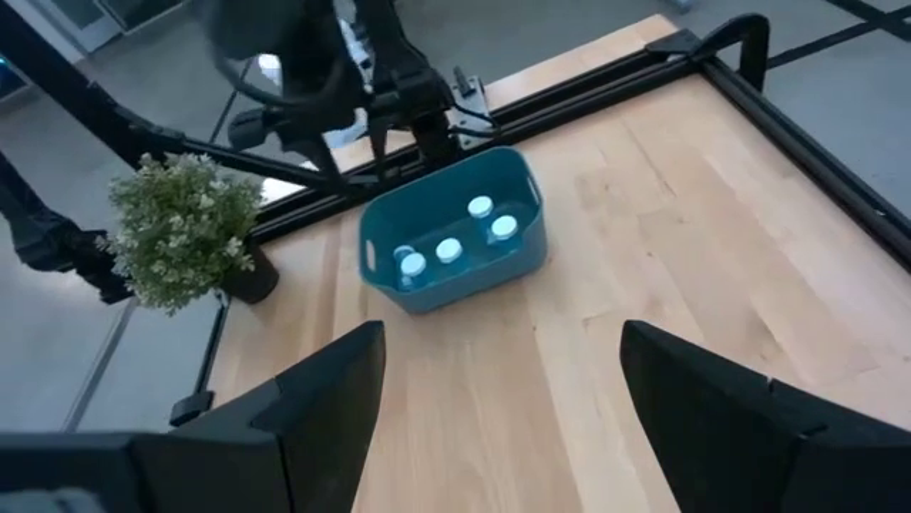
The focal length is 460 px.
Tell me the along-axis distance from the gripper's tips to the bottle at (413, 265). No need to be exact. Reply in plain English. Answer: Around 35 centimetres to go.
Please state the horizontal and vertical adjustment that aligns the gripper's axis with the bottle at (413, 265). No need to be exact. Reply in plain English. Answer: The gripper should go 6 centimetres left and 12 centimetres down.
